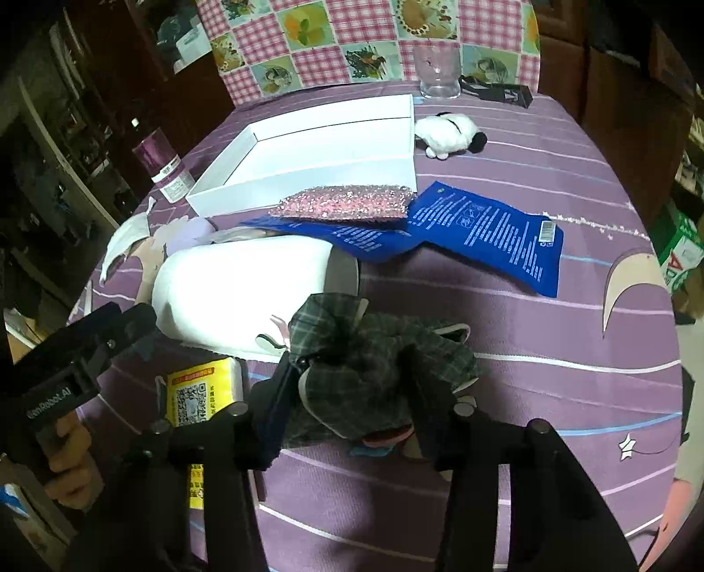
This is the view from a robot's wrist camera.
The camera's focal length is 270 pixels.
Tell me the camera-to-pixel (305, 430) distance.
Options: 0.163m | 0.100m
0.100m
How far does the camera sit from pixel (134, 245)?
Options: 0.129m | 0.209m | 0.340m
0.340m
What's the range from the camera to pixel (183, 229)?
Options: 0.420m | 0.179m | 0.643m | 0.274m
0.274m
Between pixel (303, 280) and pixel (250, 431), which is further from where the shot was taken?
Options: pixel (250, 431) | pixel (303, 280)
pixel (303, 280)
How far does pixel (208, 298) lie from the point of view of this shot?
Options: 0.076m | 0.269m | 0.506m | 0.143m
0.143m
